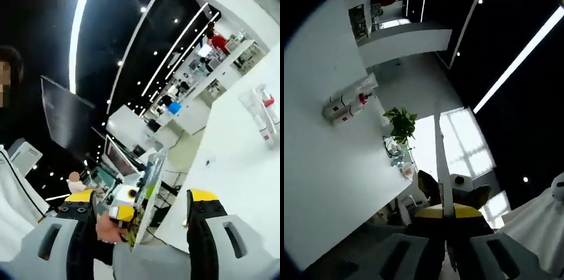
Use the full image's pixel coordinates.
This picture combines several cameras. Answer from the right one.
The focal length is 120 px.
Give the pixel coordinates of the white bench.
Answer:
(307, 175)

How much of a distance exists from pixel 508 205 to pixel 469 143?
82.05 inches

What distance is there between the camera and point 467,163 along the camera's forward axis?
2586 millimetres

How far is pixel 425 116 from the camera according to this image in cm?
274.3

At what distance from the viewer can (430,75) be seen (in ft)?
9.965

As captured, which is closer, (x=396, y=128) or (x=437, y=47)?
(x=396, y=128)

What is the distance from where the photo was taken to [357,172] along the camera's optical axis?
0.402 meters

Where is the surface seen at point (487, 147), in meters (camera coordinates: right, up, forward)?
(1.536, -0.168, 2.728)

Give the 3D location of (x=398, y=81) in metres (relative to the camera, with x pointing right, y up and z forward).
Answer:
(-0.706, 1.494, 2.887)

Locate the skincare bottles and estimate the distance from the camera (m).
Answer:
(349, 103), 0.320 m

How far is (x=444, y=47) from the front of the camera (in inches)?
95.54

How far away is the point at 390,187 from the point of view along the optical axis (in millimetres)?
711

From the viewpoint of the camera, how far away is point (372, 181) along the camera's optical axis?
504mm

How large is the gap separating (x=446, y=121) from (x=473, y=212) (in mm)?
2810

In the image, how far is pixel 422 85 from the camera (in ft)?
9.615

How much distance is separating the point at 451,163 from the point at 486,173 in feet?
3.040

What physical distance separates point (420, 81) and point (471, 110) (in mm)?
1533

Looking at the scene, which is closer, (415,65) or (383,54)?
(383,54)

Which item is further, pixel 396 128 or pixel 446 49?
pixel 446 49
